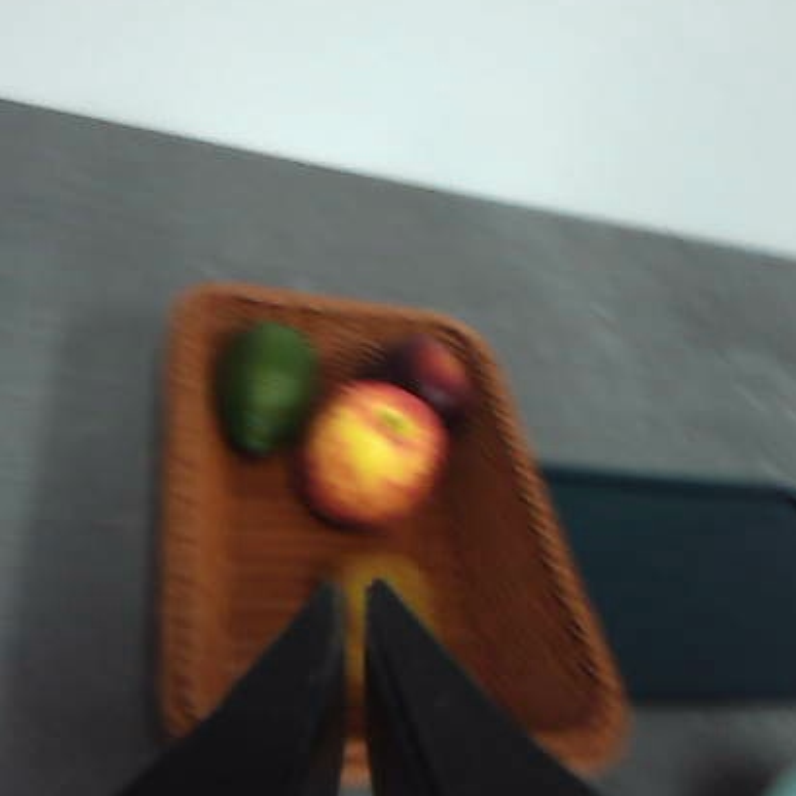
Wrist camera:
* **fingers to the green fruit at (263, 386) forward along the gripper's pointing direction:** 12.9 in.
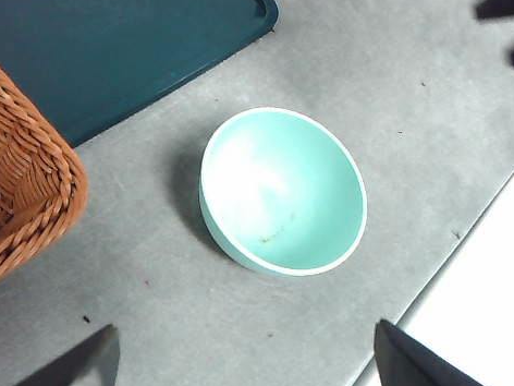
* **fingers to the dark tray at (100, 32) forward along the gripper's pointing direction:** 11.7 in.
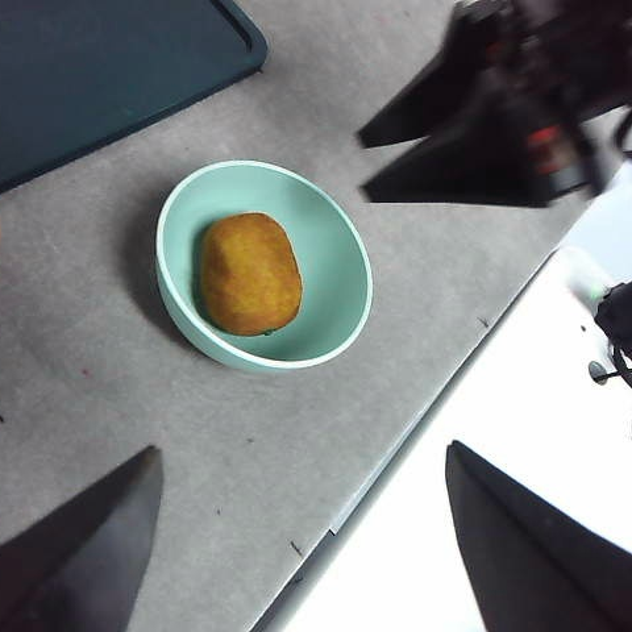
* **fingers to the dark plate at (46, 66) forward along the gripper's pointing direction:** 11.1 in.
